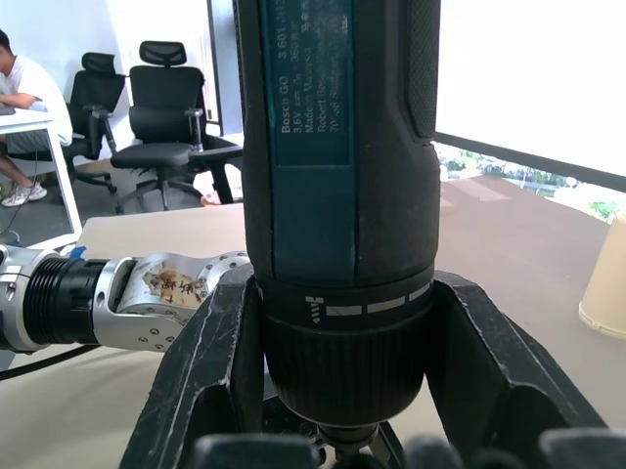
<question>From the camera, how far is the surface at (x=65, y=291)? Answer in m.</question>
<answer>0.243 metres</answer>
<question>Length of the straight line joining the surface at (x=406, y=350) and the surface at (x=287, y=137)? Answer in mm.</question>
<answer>47 millimetres</answer>
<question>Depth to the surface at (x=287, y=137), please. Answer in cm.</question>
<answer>6.5 centimetres</answer>
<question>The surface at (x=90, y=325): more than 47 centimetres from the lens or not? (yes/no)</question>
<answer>no</answer>
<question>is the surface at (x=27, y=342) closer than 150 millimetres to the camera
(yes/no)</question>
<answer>no</answer>
